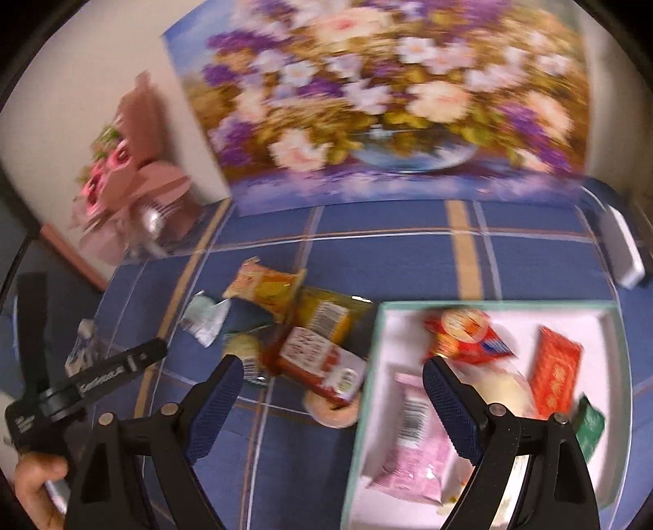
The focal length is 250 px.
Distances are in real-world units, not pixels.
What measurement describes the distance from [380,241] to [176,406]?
287mm

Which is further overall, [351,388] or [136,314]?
[136,314]

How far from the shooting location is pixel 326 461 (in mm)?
193

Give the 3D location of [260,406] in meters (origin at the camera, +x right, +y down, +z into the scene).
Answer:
(-0.075, 0.128, 0.240)

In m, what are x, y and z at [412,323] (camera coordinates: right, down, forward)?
(0.081, 0.036, 0.239)

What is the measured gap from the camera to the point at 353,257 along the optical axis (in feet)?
1.013

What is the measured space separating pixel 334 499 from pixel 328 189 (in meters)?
0.390

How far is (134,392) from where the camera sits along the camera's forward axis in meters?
0.294

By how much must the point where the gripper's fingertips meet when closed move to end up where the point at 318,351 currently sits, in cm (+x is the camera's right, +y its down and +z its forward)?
(-1.1, 1.4, 6.1)

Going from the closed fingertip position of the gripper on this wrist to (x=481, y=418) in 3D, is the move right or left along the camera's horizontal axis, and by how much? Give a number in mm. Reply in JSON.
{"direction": "right", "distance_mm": 47}

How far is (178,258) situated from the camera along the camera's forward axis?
437mm

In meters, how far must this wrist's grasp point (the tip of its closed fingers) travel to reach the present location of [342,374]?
0.060

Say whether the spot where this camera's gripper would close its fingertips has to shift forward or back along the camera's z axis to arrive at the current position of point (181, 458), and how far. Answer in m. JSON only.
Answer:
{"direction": "back", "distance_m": 0.084}

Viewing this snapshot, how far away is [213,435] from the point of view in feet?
0.234

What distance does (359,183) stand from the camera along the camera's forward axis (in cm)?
33.5

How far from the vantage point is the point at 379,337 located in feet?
0.728

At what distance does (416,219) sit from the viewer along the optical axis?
1.026ft

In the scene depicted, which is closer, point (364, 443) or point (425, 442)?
point (425, 442)

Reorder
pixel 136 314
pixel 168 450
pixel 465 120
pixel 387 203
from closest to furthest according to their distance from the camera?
pixel 168 450 → pixel 465 120 → pixel 387 203 → pixel 136 314

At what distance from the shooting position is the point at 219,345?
297mm

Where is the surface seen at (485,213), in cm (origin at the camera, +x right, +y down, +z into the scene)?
(21.2, -10.2, 28.6)

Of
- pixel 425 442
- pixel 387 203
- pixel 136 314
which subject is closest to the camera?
pixel 425 442

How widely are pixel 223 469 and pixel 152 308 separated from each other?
32.4 centimetres

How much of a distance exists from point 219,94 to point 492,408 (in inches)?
16.99

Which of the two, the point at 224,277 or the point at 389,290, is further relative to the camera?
the point at 224,277

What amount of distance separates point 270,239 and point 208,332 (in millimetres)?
168

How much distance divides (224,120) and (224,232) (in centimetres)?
20.7
